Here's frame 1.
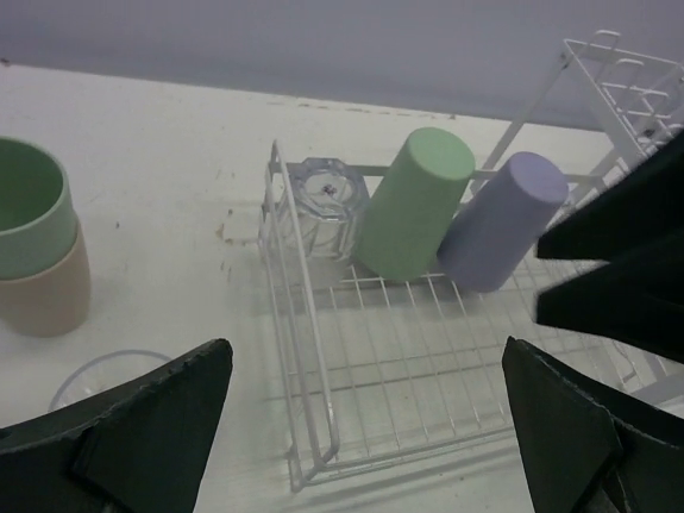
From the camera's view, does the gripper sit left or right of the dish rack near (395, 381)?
left
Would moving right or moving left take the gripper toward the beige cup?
left
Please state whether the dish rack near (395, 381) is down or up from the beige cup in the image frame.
down
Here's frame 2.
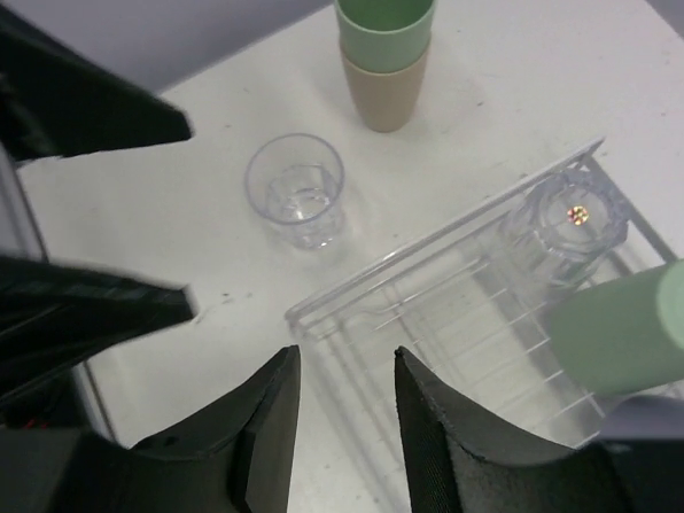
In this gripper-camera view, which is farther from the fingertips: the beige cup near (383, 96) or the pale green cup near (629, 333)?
beige cup
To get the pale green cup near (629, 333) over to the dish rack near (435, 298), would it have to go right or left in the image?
left
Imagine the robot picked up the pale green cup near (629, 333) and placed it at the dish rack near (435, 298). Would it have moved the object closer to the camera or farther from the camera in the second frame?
farther
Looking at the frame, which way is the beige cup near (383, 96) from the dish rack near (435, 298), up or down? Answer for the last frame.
up
